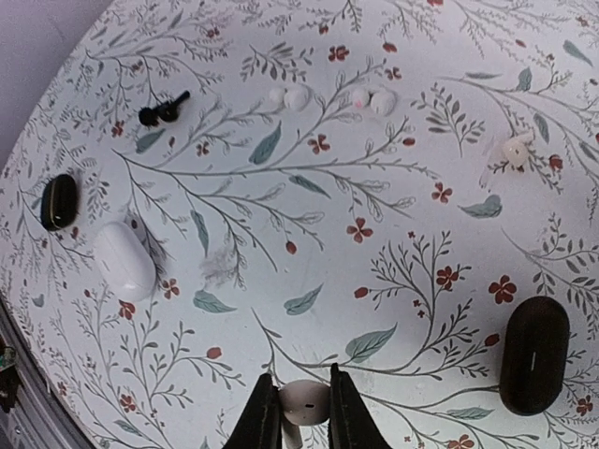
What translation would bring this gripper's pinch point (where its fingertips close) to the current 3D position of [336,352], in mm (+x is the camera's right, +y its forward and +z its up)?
(19, 78, -22)

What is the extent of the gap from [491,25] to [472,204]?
0.522 feet

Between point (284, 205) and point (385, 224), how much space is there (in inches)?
2.48

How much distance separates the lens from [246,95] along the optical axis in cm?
22.7

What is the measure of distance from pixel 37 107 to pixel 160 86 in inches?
10.20

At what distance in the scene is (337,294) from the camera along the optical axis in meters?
0.18

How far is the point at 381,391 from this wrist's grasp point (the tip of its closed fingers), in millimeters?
91

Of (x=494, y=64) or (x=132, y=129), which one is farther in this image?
(x=132, y=129)

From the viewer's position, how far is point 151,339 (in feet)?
0.66

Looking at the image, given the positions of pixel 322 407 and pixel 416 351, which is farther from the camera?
pixel 416 351

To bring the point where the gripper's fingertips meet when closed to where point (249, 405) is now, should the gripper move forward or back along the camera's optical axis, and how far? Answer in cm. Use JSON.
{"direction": "back", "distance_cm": 2.1}

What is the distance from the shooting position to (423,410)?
151mm

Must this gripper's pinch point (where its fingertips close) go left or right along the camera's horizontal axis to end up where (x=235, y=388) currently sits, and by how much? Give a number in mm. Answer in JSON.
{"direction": "left", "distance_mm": 42}

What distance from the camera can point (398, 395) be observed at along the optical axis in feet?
0.51

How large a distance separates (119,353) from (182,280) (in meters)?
0.09

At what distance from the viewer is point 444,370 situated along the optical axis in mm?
154

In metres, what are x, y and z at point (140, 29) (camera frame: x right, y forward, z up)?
(-0.187, 0.294, 0.226)

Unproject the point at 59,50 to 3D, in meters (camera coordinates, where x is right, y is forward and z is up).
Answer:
(-0.394, 0.364, 0.281)

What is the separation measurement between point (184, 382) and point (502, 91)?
29.6 centimetres

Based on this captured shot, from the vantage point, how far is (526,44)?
0.596 feet

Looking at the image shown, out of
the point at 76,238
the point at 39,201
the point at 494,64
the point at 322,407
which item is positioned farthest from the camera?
the point at 39,201

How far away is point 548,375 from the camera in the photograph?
0.12m

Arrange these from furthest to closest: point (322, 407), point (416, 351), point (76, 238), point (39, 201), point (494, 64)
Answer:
1. point (39, 201)
2. point (76, 238)
3. point (494, 64)
4. point (416, 351)
5. point (322, 407)

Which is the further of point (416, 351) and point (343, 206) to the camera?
point (343, 206)

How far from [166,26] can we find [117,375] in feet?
1.12

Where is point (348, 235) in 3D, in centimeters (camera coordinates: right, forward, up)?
(2.8, 18.5, -0.8)

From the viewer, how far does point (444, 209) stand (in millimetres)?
174
